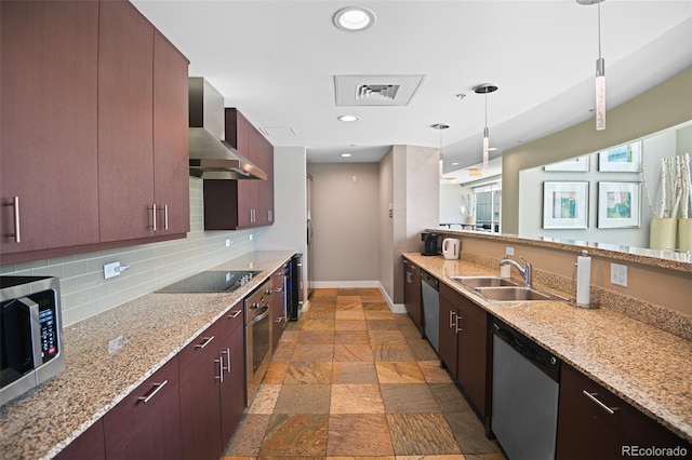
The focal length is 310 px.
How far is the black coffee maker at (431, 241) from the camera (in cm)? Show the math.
Endpoints: (431, 231), (431, 256)
Real size: about 32.8 cm
Size in the image = 256 - 231 = 25 px
Depth = focal length * real size / size in the image = 310 * 32.8 / 25 = 406.7 cm
